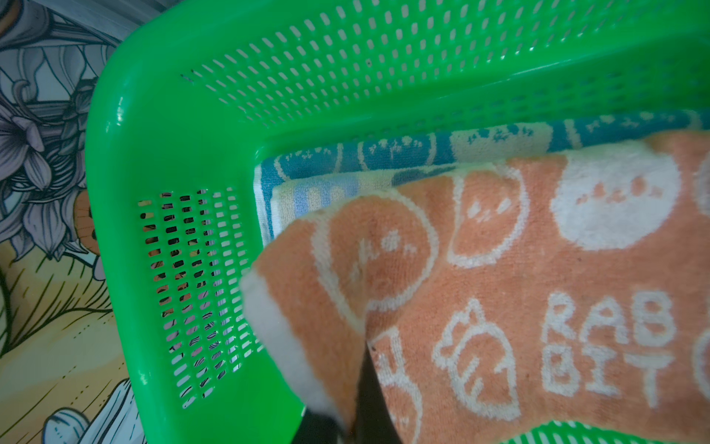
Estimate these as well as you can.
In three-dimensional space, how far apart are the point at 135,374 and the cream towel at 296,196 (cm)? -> 13.4
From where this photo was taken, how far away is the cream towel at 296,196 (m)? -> 0.158
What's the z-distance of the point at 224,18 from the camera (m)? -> 0.104
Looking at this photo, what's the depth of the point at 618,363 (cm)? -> 11.2
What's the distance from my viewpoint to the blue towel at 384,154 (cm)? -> 16.1
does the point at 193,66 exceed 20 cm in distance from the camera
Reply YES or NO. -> NO
